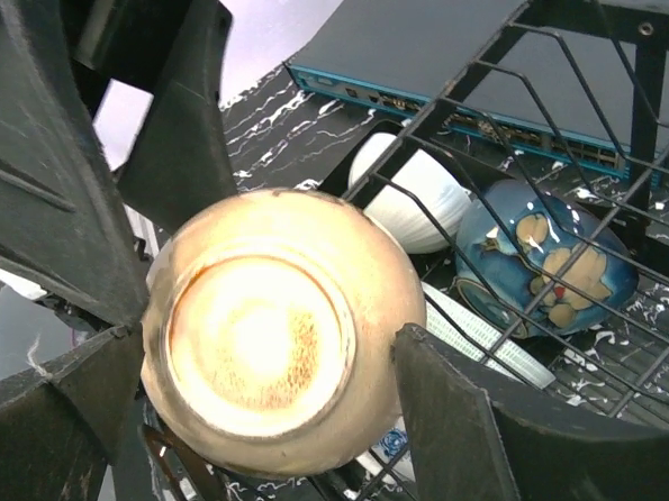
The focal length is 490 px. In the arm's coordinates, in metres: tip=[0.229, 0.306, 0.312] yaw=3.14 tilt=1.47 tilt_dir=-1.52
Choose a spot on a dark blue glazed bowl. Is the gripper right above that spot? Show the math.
Dark blue glazed bowl: at (603, 275)
Going straight down, the gripper lands at: (265, 332)
Gap right in the picture ≈ 0.127 m
Gap up in the picture ≈ 0.089 m
Picture right, in the arm's axes = (cos(yaw), sin(yaw)) = (cos(3.14), sin(3.14)) = (-1.000, 0.002)
Picture up, in the arm's axes = (-sin(yaw), cos(yaw)) = (-0.002, -1.000)
Move = gap right × picture right + gap up × picture up = 0.127 × (-1.000, 0.002) + 0.089 × (-0.002, -1.000) = (-0.127, -0.089) m
Target = tip + move = (0.229, 0.306) + (-0.127, -0.089) = (0.102, 0.217) m
Length of the move = √((-0.127)² + (-0.089)²) = 0.155 m
Lined up (within 0.02 m)? 0.155 ≥ 0.02, so no
